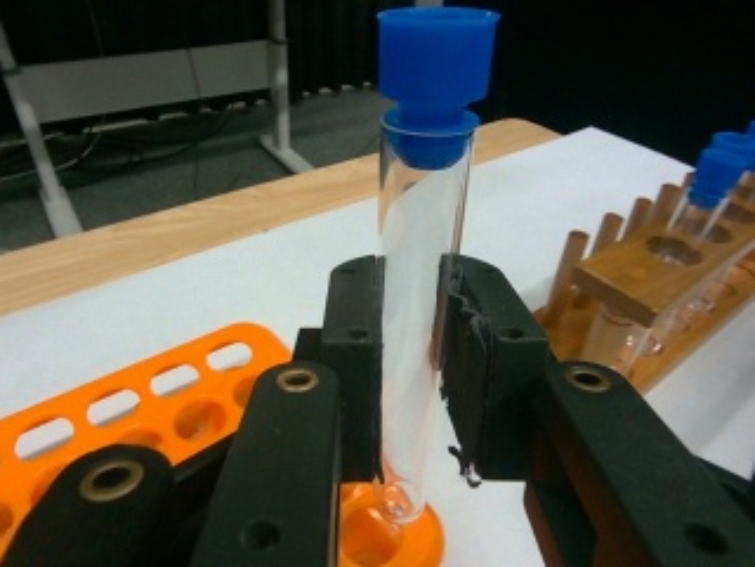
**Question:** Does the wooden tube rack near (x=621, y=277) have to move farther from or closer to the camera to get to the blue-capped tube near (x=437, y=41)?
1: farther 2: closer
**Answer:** 2

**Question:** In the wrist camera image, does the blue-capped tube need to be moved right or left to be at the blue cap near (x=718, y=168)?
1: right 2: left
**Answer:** 1

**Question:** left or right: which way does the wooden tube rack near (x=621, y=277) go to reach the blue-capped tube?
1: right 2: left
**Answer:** 2

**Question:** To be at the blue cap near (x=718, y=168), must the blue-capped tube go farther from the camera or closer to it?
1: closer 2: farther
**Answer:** 2

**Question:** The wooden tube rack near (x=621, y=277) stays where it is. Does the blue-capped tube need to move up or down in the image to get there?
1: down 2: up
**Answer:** 1

